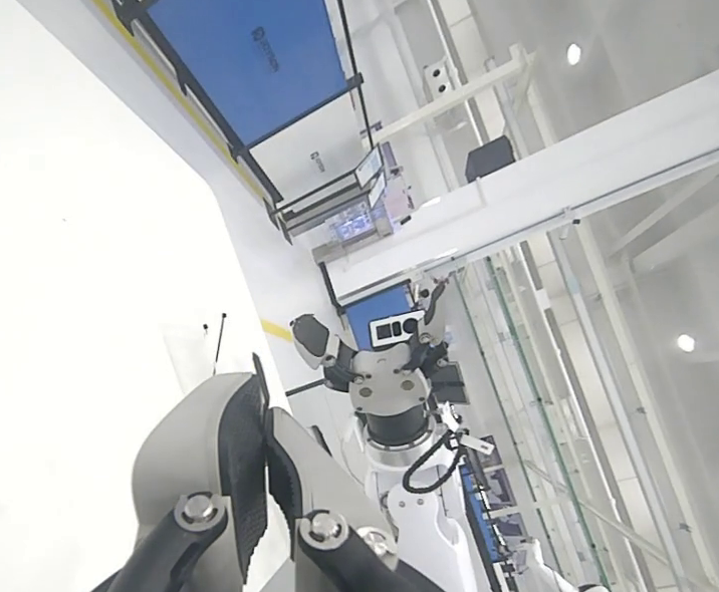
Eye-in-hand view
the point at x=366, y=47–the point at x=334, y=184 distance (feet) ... 7.9
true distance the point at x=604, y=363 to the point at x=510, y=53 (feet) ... 11.0
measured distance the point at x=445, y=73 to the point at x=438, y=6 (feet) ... 2.6
